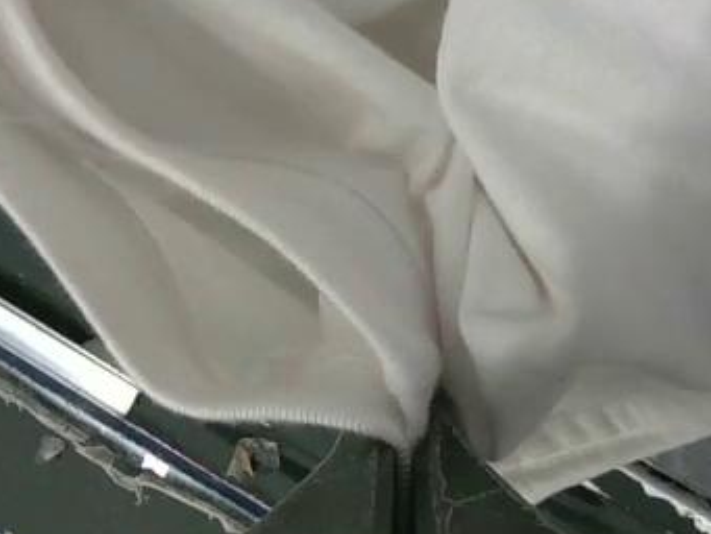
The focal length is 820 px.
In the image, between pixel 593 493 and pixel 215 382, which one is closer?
pixel 215 382

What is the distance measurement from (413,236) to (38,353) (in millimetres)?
113

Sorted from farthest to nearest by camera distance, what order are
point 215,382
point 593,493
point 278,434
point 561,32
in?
point 278,434 > point 593,493 > point 215,382 > point 561,32

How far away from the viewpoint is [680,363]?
0.374 ft

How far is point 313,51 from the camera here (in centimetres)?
11.9

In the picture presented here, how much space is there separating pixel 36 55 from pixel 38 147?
1.3cm

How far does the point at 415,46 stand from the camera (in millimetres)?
128

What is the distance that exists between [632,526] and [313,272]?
3.64 inches

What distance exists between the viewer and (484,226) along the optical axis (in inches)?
4.66

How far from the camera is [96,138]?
0.12 metres

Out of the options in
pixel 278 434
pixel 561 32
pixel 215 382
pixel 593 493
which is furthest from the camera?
pixel 278 434

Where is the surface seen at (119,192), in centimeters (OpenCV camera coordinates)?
(-3.6, -1.1, 12.9)

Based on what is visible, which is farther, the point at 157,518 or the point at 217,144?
the point at 157,518

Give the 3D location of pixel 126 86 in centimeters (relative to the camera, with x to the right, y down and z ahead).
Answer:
(-3.4, -2.7, 12.6)

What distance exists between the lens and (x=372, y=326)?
0.12 m

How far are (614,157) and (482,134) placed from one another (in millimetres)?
18

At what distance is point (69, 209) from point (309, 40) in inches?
1.71

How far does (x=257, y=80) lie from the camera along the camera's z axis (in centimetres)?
12.5

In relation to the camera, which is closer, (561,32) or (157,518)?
(561,32)

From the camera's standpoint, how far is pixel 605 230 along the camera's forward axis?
0.354ft

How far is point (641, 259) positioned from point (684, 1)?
1.31 inches

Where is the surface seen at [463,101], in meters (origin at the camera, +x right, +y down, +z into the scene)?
(0.015, -0.023, 0.112)

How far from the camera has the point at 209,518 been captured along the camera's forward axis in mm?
193
